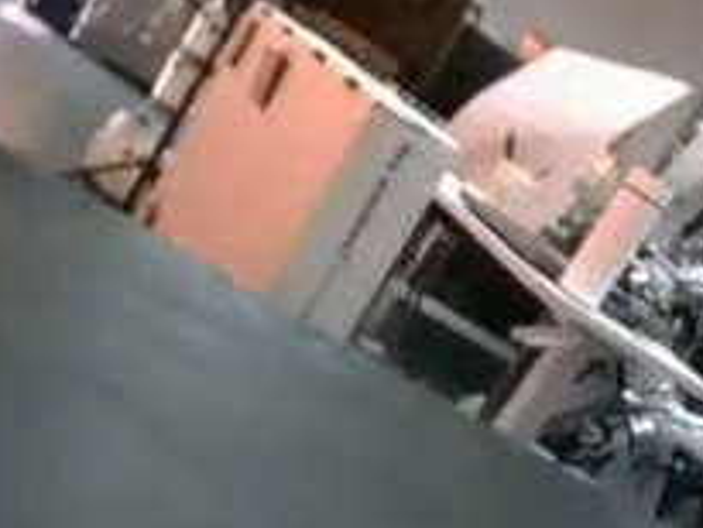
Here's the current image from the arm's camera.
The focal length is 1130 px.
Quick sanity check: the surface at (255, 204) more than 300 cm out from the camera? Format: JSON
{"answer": false}
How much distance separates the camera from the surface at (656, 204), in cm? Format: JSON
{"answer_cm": 147.1}
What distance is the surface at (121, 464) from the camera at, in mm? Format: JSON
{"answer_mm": 333}
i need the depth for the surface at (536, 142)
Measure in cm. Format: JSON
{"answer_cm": 263.9}
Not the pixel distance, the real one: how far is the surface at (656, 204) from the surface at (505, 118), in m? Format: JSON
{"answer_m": 1.448}
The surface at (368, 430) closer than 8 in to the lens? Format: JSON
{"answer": false}
